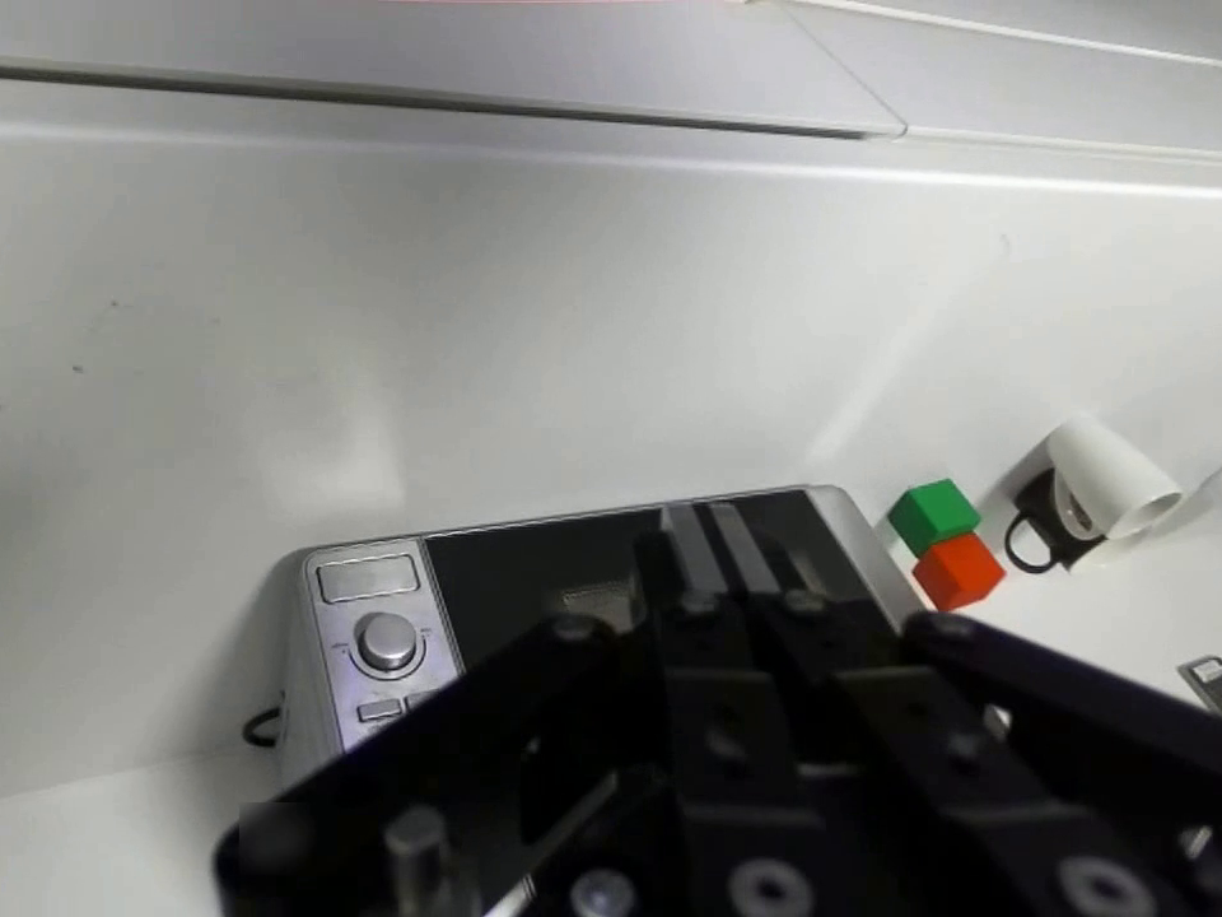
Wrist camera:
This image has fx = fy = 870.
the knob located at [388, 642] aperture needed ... 3.5 centimetres
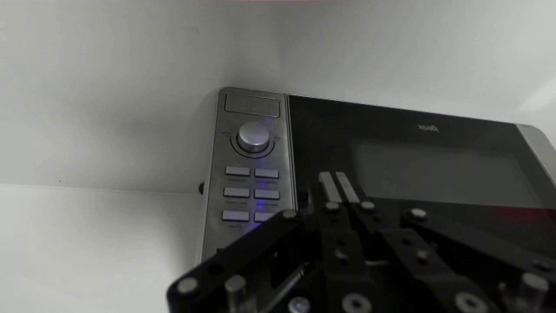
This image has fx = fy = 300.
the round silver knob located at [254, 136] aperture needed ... 3.2 centimetres
